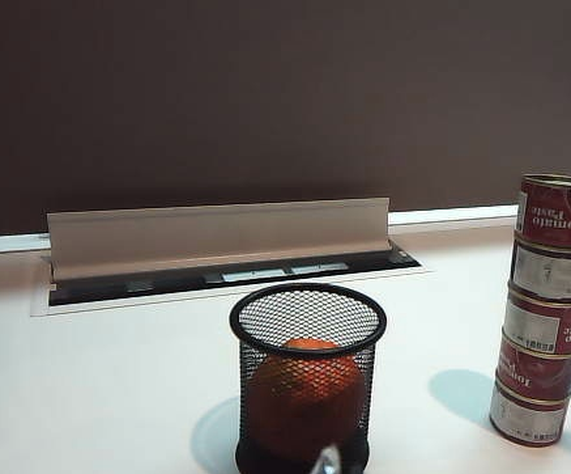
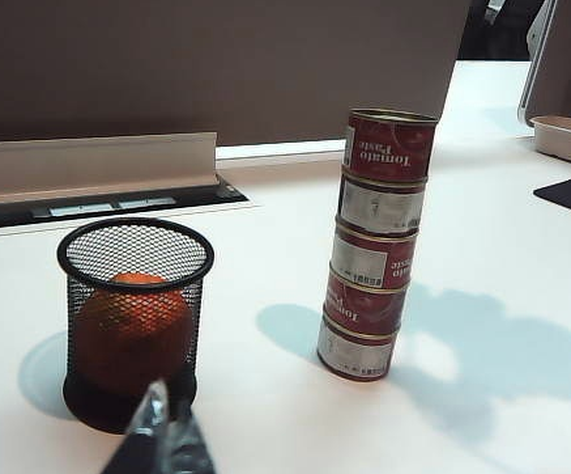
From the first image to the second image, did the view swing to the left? no
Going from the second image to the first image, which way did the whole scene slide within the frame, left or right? right
